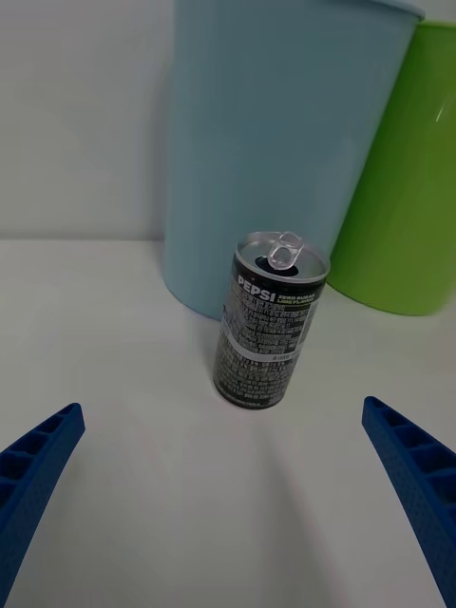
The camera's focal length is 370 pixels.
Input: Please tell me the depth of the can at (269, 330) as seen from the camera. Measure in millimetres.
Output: 201
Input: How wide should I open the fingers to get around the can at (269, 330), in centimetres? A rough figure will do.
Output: 5
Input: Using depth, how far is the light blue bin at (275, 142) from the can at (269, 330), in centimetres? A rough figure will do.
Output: 12
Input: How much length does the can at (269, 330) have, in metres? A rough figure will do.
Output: 0.11
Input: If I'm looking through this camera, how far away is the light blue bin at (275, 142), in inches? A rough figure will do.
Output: 9
